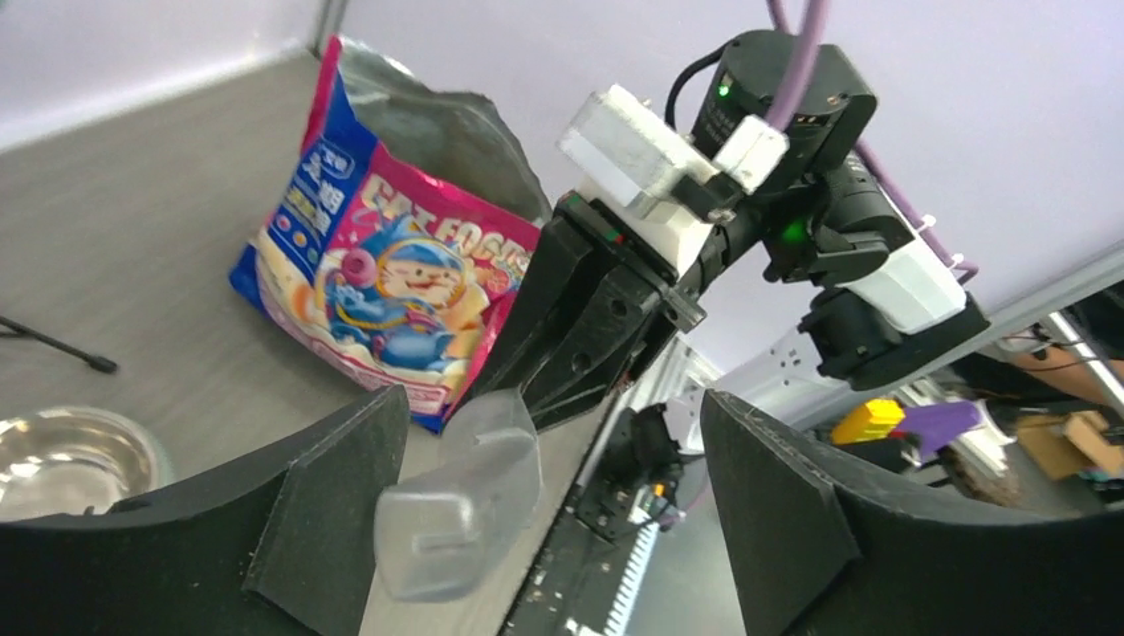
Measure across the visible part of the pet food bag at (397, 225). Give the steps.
Physical size ≈ 29.0 cm
Edges: (337, 368), (455, 92)
Size in pixels = √((455 - 337)² + (368 - 92)²) = 300 px
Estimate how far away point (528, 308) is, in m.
0.255
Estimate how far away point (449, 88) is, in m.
0.906
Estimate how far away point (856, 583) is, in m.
0.070
